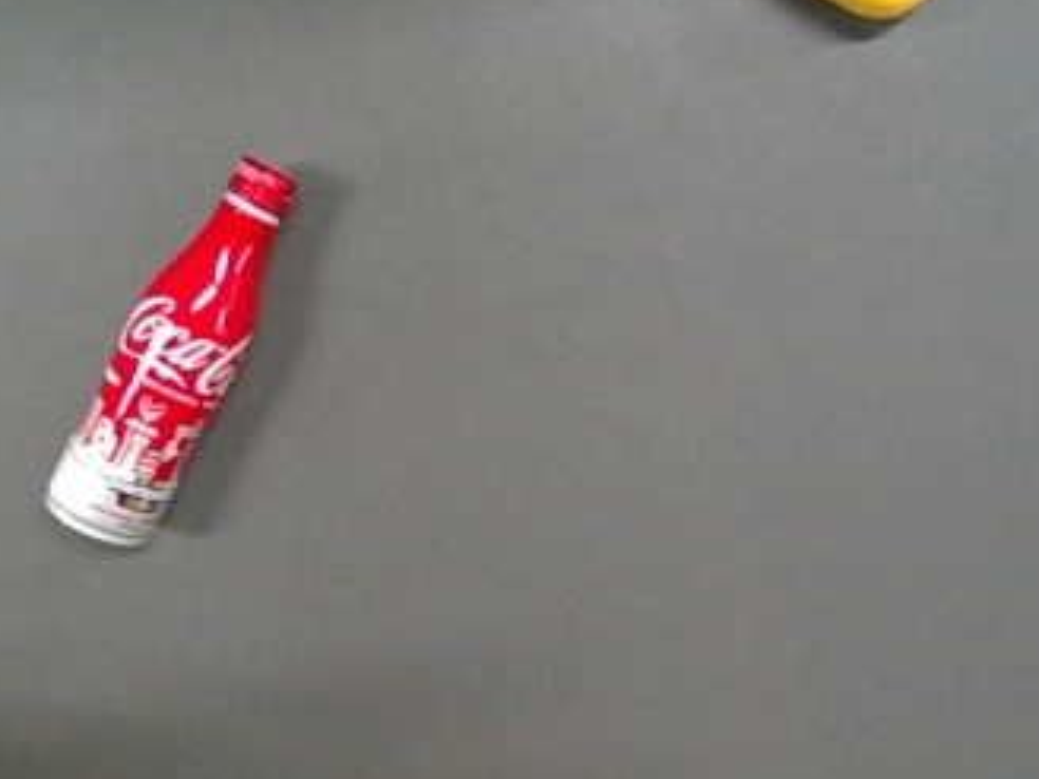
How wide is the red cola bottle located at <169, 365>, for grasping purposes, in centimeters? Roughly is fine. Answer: 5 centimeters
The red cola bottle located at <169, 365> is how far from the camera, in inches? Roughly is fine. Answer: 23 inches
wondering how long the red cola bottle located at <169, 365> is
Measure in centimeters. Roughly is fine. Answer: 20 centimeters
